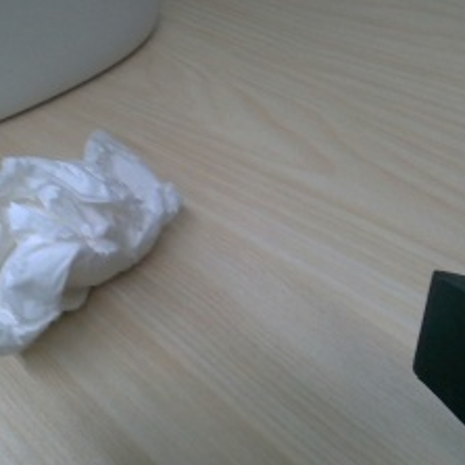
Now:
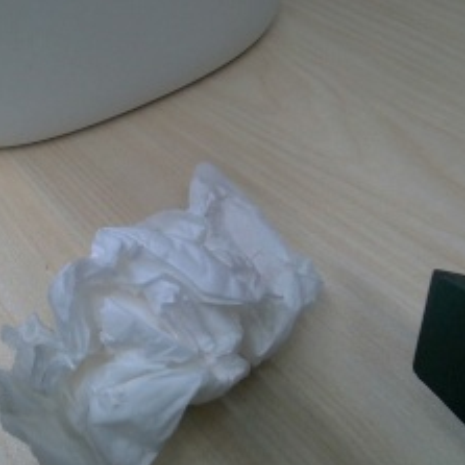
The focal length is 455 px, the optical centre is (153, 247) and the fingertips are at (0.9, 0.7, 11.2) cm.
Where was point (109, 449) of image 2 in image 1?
[22, 307]
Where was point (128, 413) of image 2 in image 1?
[30, 274]
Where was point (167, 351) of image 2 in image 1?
[56, 230]
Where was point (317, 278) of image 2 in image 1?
[179, 196]
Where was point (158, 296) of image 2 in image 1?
[46, 195]
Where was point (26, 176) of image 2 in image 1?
out of view
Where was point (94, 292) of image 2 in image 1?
[4, 200]
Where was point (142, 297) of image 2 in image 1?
[38, 200]
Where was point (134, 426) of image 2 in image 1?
[36, 284]
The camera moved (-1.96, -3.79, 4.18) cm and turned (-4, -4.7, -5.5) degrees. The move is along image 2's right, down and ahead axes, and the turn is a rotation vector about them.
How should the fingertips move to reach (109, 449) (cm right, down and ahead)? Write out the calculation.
Same point in image 1: (22, 307)
Lens distortion: small
Corrected for the turn = (22, 307) rotated by (4, 4.7, 5.5) degrees = (59, 263)
Shift in y = 263 - 449 = -186 px
Pixels from centre = 263 - 247 = 16 px
Depth = (focal length · move down - pixels from centre · move ahead) / shift = (455 · (-3.79) - 16 · 4.18) / (-186) = (-1724.45 - 66.88) / (-186) = -1791.33 / (-186) = 9.6 cm
Right of the camera = (x - centre x) · depth / focal length = (109 - 153) · 9.6 / 455 = -0.9 cm
Down from the camera = (y - centre y) · depth / focal length = (449 - 247) · 9.6 / 455 = 4.3 cm
Offset = (right, down, depth) - fingertips = (-0.9, 4.3, 9.6) - (0.9, 0.7, 11.2) = (-1.8, 3.6, -1.6) cm
Would closing now pinch that exact spot? no
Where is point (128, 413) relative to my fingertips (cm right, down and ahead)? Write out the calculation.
Same point in image 1: (30, 274)
Lens distortion: small
Corrected for the turn = (30, 274) rotated by (4, 4.7, 5.5) degrees = (69, 232)
Shift in y = 232 - 413 = -181 px
Pixels from centre = 232 - 247 = -15 px
Depth = (focal length · move down - pixels from centre · move ahead) / shift = (455 · (-3.79) - (-15) · 4.18) / (-181) = (-1724.45 - (-62.7)) / (-181) = -1661.75 / (-181) = 9.2 cm
Right of the camera = (x - centre x) · depth / focal length = (128 - 153) · 9.2 / 455 = -0.5 cm
Down from the camera = (y - centre y) · depth / focal length = (413 - 247) · 9.2 / 455 = 3.4 cm
Offset = (right, down, depth) - fingertips = (-0.5, 3.4, 9.2) - (0.9, 0.7, 11.2) = (-1.4, 2.7, -2.0) cm
Would closing now pinch that exact spot? no
